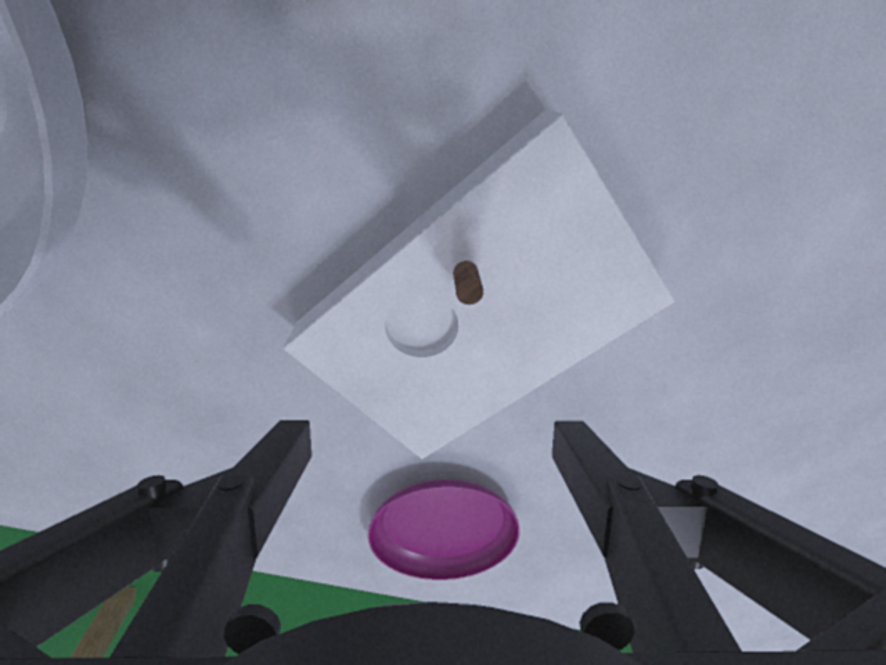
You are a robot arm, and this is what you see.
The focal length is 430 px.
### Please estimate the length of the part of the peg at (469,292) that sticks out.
1.7 cm.

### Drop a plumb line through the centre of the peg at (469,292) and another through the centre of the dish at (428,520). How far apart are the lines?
17.3 cm.

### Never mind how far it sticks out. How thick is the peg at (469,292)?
1.0 cm.

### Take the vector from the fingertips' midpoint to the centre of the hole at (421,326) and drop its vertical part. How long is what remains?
0.3 cm.

